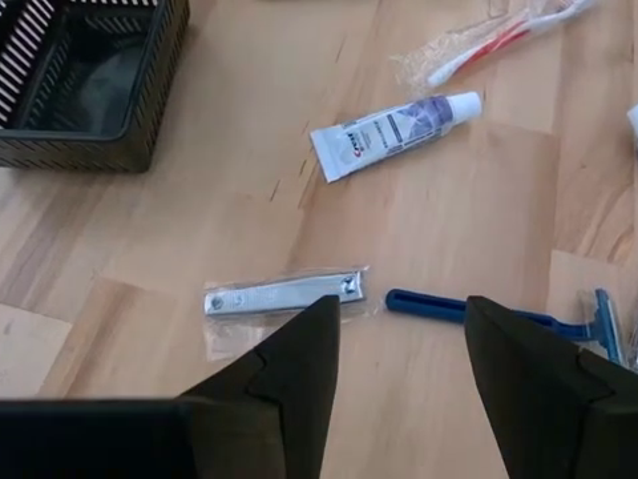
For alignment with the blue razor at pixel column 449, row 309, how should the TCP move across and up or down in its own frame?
31 mm right and 50 mm down
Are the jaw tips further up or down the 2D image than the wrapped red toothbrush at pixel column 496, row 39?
down
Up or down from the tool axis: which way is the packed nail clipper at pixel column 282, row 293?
down
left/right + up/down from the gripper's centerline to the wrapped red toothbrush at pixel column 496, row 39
76 mm right and 86 mm up
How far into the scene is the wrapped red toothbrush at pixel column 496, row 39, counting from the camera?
286 mm
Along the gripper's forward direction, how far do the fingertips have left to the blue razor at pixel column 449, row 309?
96 mm
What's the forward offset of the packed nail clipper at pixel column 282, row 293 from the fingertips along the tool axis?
94 mm
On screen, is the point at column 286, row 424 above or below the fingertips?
below
